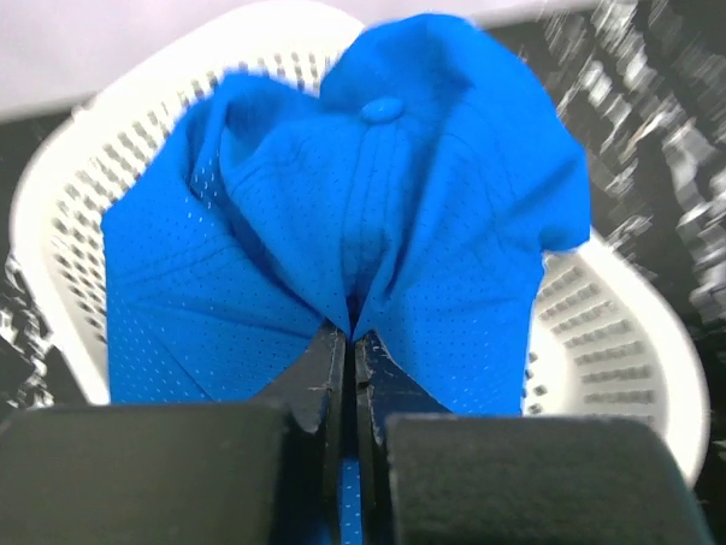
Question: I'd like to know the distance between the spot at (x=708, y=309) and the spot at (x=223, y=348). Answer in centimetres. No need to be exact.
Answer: Around 32 centimeters.

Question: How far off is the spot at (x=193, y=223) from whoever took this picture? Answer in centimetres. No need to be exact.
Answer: Around 14 centimeters.

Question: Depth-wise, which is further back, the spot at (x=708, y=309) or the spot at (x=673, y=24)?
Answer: The spot at (x=673, y=24).

